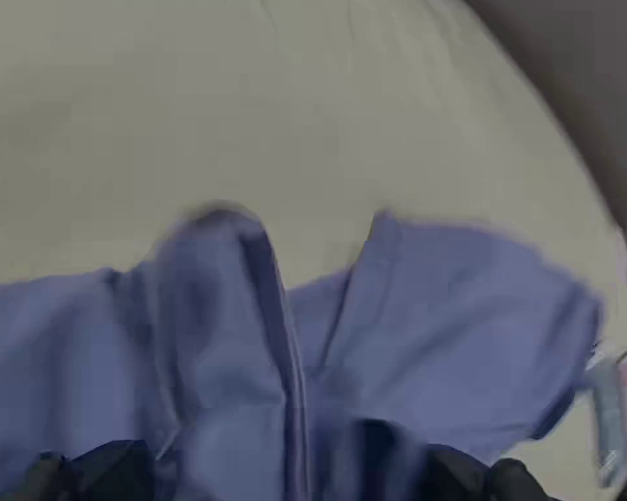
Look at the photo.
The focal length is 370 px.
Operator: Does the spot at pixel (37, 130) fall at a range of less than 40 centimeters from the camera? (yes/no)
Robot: yes
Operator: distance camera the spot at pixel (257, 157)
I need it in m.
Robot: approx. 0.238 meters
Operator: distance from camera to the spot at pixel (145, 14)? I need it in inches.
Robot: approx. 10.0 inches
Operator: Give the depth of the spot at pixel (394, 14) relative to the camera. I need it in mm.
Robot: approx. 513 millimeters
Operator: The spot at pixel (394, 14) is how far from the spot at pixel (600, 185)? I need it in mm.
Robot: approx. 469 millimeters
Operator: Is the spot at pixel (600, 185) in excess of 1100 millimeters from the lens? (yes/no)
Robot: no
